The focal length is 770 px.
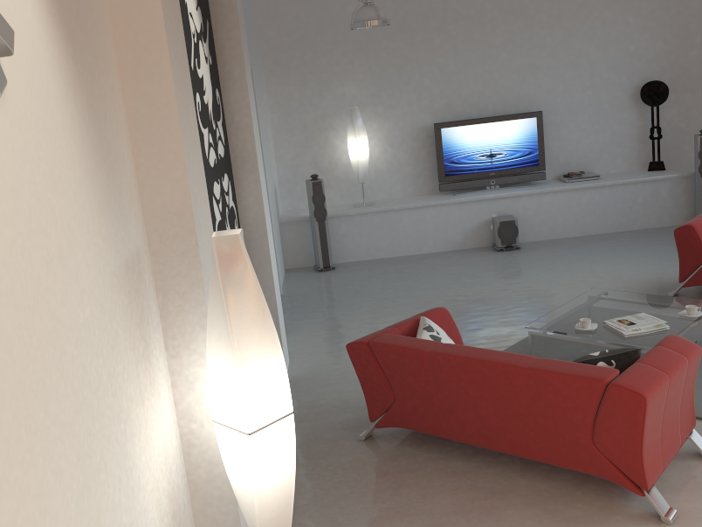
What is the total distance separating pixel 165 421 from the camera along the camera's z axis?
304 centimetres

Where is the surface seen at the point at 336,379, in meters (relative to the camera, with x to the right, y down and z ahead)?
(-0.11, 0.90, 6.05)

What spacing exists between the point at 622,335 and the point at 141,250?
12.3ft

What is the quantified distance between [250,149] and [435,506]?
9.55ft

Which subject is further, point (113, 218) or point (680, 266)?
point (680, 266)

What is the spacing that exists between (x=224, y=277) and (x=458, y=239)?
23.7ft

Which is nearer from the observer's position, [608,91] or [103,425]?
[103,425]

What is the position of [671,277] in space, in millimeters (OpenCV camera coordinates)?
(3124, 134, 7719)

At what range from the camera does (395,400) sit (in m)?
4.71

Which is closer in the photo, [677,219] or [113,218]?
[113,218]

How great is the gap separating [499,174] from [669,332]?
4.74 metres

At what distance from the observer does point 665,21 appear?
9797 mm

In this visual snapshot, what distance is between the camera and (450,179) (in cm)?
993

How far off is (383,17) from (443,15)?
2749 mm

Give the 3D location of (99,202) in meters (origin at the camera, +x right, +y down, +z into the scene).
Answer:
(-0.82, -0.20, 2.49)

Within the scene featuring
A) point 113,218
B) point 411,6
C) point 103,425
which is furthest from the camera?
point 411,6

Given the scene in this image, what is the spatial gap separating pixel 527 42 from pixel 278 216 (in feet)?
12.6

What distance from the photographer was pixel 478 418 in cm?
435

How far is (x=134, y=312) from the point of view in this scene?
276 cm

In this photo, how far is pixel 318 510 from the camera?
4257 mm

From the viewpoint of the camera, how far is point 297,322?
24.8 feet

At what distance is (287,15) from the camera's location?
9.63m

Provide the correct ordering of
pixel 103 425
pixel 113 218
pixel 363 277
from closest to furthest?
pixel 103 425, pixel 113 218, pixel 363 277
